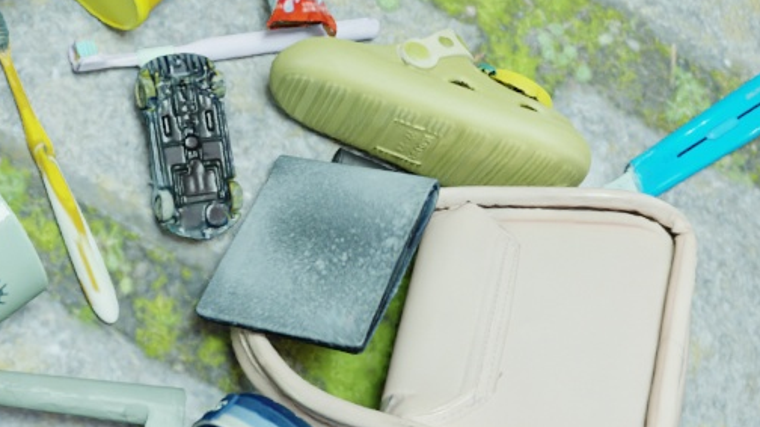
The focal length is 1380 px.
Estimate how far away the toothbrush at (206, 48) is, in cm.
80.1
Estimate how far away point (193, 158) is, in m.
0.753
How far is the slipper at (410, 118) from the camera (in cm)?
78.6
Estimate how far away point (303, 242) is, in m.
0.726
